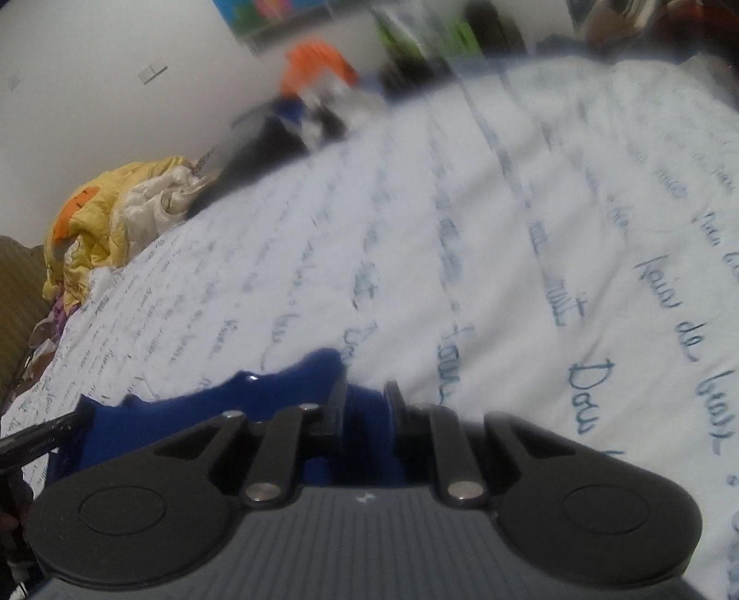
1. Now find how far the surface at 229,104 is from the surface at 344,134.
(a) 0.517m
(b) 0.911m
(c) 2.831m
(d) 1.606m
(d) 1.606m
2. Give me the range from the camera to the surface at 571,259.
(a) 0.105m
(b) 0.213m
(b) 0.213m
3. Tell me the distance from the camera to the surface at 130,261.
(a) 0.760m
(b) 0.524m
(a) 0.760m
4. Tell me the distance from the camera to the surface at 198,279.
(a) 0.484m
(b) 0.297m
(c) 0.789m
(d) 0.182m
(a) 0.484m
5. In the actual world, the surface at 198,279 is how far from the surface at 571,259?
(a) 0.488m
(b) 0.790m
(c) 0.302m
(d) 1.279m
(a) 0.488m
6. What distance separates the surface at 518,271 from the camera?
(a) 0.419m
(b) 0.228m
(b) 0.228m
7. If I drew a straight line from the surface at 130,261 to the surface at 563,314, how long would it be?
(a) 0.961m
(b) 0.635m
(a) 0.961m
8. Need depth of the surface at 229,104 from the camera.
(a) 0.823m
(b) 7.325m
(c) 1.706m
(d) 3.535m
(c) 1.706m
